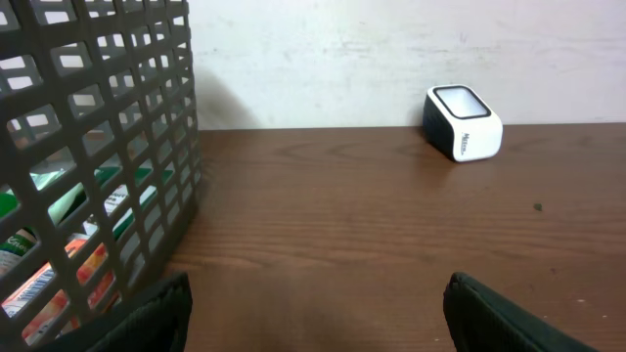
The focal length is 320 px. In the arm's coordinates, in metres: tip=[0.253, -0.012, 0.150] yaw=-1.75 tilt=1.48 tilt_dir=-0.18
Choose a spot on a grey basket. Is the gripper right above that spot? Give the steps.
Grey basket: at (68, 121)
Where the gripper would land: below the image
Error right in the image ≈ -0.129 m
Error up in the image ≈ 0.091 m
Image right, in the arm's axes = (cos(yaw), sin(yaw)) = (cos(-1.75), sin(-1.75)) = (-0.178, -0.984)
Image up, in the arm's axes = (-sin(yaw), cos(yaw)) = (0.984, -0.178)
Move = error right × image right + error up × image up = -0.129 × (-0.178, -0.984) + 0.091 × (0.984, -0.178) = (0.113, 0.111) m
New position = tip + move = (0.253, -0.012) + (0.113, 0.111) = (0.366, 0.099) m
Length of the move = √(0.113² + 0.111²) = 0.158 m
Lined up (within 0.02 m)? 0.158 ≥ 0.02, so no
